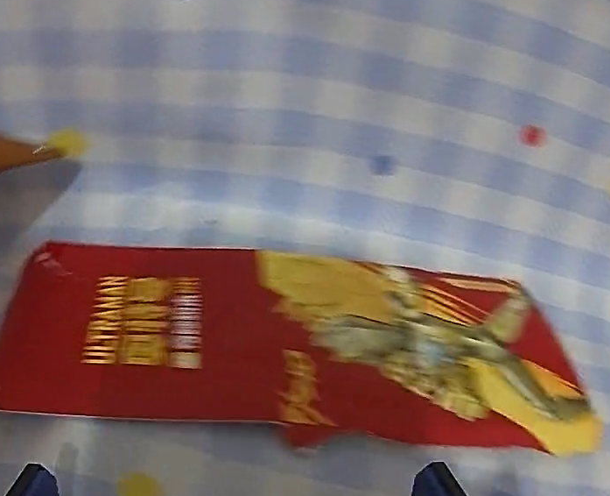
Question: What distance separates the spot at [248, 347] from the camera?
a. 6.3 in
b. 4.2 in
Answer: a. 6.3 in

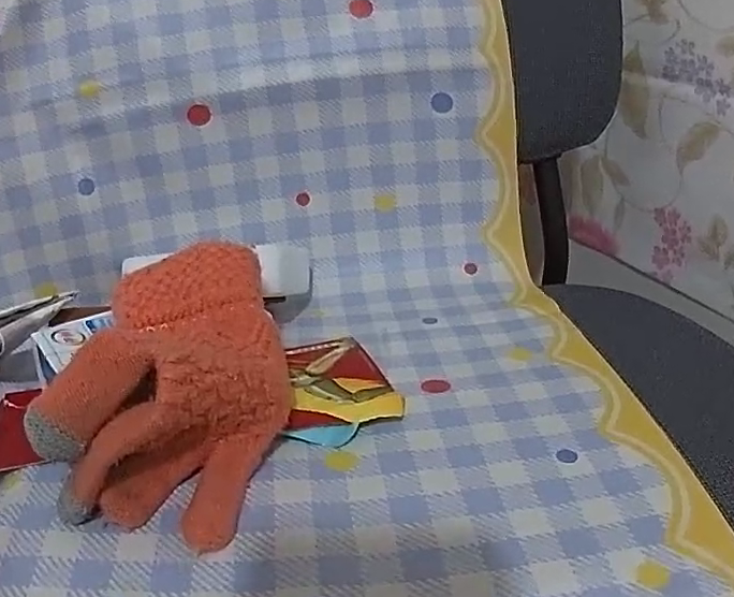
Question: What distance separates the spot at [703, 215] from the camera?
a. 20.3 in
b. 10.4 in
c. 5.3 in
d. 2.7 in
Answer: a. 20.3 in

